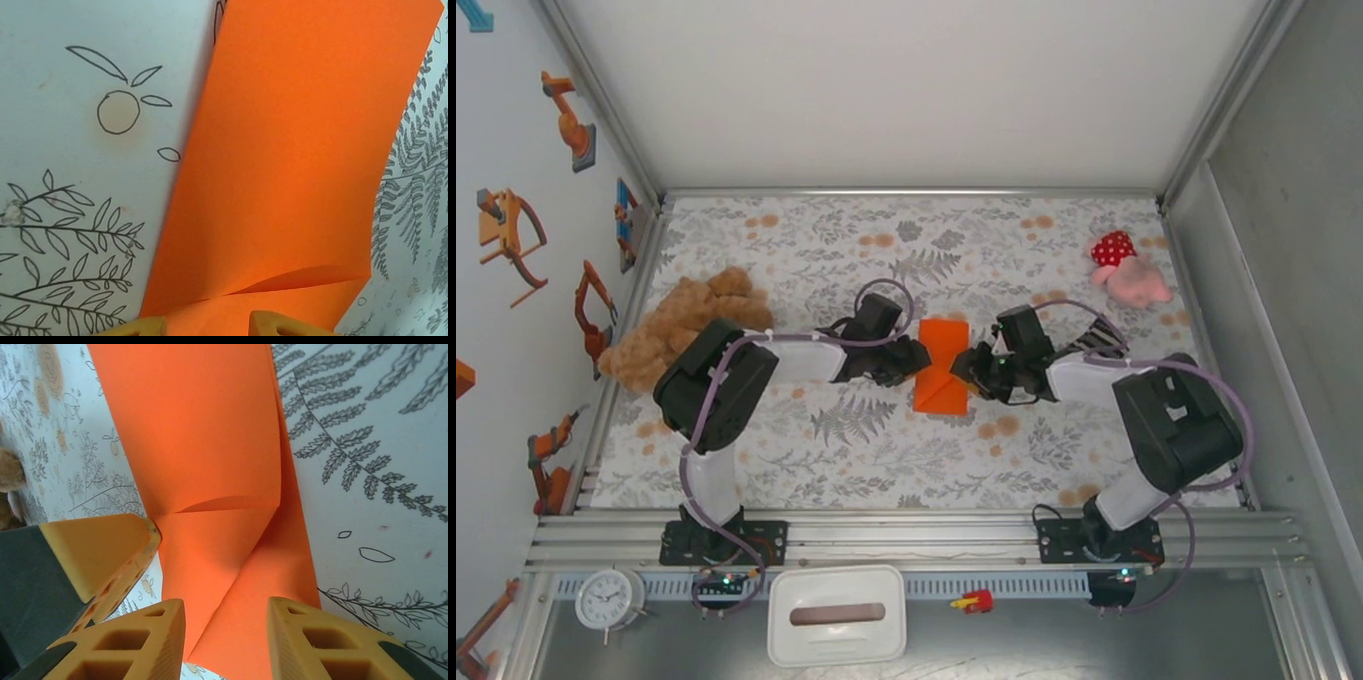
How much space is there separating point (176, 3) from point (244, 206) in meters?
0.05

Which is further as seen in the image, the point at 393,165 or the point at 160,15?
the point at 393,165

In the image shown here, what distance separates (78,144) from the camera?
0.07 m

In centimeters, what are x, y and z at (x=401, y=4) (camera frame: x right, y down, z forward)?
(5.5, -5.1, 13.1)

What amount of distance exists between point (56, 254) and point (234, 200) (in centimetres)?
4.3

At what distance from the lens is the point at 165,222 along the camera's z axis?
0.09 m

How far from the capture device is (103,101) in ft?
0.23

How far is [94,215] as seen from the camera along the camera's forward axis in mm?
73

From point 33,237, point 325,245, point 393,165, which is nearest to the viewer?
point 33,237

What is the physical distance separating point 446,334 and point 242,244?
10.70 inches

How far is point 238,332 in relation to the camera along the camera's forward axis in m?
0.11

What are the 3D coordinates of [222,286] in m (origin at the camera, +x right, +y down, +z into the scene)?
(-0.001, 0.030, 0.102)

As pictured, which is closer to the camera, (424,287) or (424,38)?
(424,38)

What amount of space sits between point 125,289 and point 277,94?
58mm

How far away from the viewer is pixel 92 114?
6.8 cm

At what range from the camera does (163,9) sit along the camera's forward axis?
7.3 centimetres

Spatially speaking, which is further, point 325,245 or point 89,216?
point 325,245

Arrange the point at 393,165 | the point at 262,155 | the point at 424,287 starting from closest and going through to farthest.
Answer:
the point at 262,155 → the point at 393,165 → the point at 424,287

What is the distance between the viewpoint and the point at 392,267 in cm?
18.6

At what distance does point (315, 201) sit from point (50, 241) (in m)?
0.08

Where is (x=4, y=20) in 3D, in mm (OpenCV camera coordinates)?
(-31, -21, 56)

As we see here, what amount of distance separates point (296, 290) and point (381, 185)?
55mm

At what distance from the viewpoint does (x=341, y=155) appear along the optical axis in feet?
0.42
